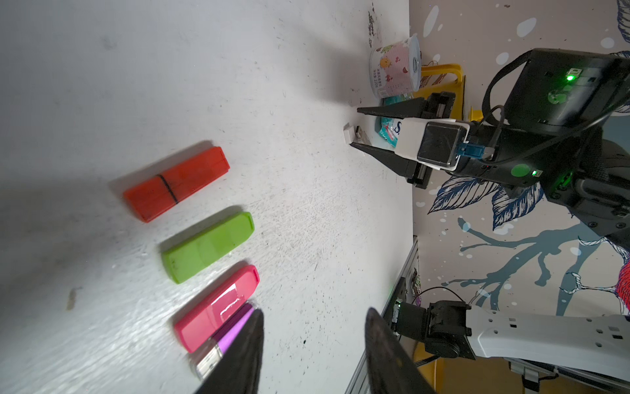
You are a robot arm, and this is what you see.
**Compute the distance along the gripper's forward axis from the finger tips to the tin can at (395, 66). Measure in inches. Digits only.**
12.4

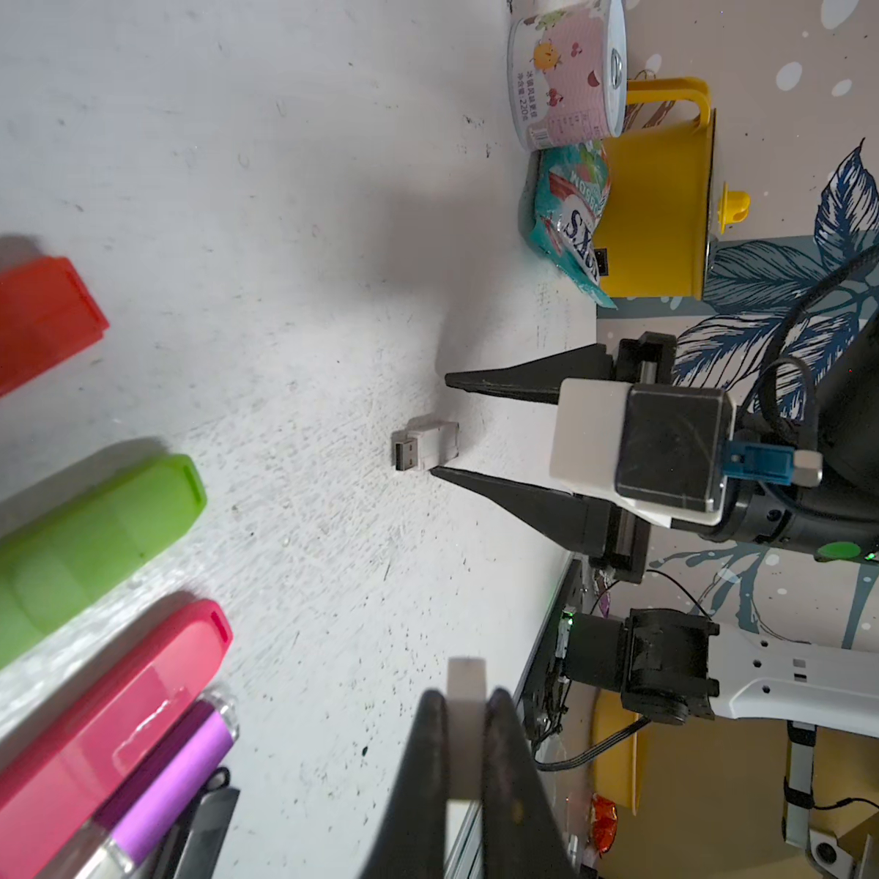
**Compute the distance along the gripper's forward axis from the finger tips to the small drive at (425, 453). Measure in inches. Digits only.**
5.9

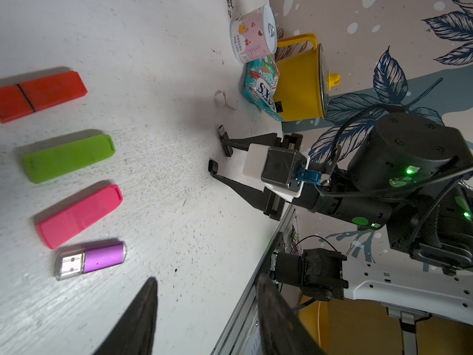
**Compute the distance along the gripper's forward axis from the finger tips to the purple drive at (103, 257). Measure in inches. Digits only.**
1.9

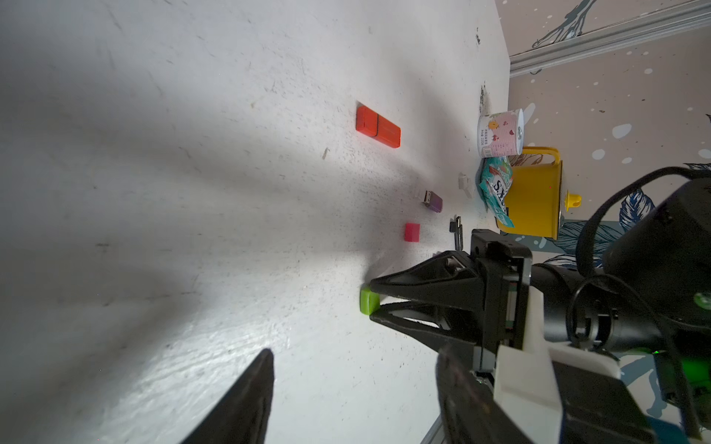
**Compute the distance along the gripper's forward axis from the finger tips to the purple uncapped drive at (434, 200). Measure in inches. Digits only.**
8.0

